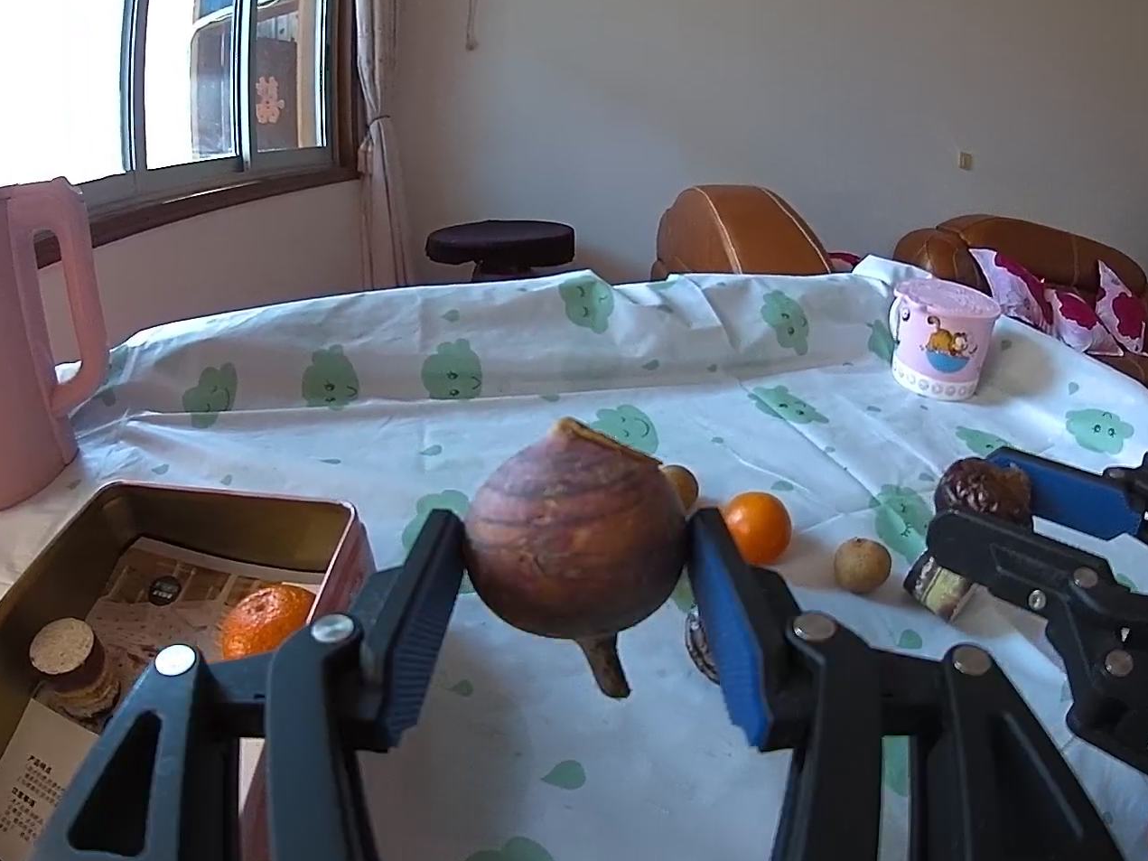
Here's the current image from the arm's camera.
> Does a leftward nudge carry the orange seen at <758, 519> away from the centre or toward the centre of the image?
toward the centre
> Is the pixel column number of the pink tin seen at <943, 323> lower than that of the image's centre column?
no
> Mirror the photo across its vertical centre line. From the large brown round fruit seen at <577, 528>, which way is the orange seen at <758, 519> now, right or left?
left
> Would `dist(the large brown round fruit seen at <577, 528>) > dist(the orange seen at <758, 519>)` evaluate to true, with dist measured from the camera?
no
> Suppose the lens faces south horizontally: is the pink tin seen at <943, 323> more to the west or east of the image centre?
west
